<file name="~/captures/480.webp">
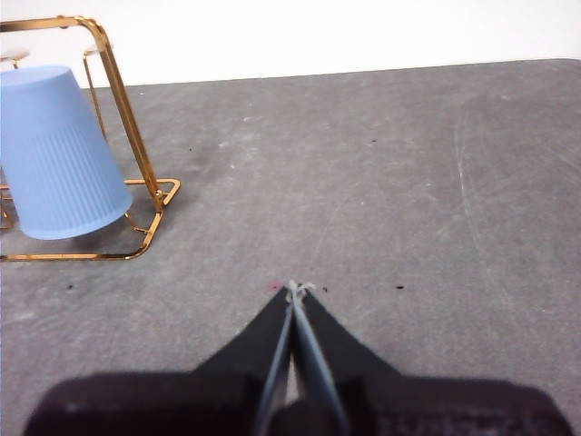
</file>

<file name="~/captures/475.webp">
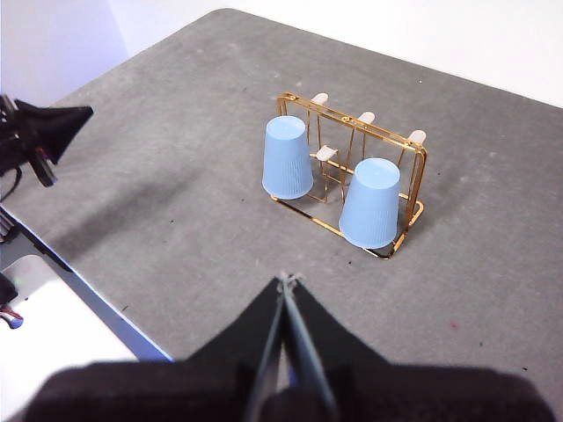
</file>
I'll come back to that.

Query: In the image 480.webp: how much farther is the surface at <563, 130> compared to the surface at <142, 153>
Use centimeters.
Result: It's 11.1cm deeper.
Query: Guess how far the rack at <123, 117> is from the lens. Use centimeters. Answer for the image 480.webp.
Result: Depth: 32.9cm.
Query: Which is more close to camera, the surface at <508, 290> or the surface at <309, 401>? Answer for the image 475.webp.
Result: That would be the surface at <309, 401>.
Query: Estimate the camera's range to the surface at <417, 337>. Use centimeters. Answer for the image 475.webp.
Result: The surface at <417, 337> sits about 50.5cm away.
